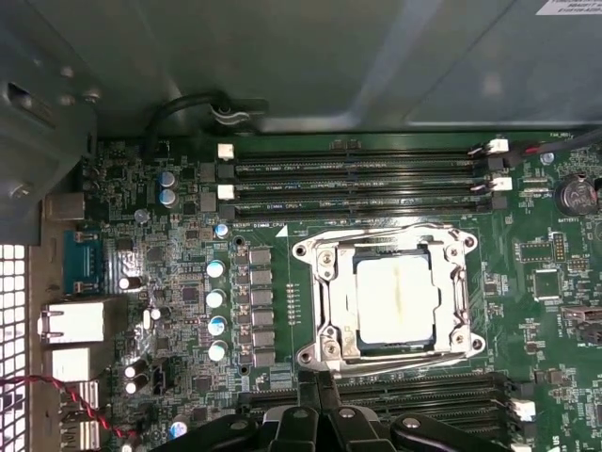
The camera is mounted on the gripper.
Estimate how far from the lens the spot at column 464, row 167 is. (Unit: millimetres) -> 205 millimetres
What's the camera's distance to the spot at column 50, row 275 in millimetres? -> 165 millimetres
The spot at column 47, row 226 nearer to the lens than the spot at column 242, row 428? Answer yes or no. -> no
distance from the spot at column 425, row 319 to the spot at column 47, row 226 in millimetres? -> 187 millimetres
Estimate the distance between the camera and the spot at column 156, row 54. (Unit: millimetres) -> 127 millimetres
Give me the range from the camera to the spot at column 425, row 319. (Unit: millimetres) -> 193 millimetres
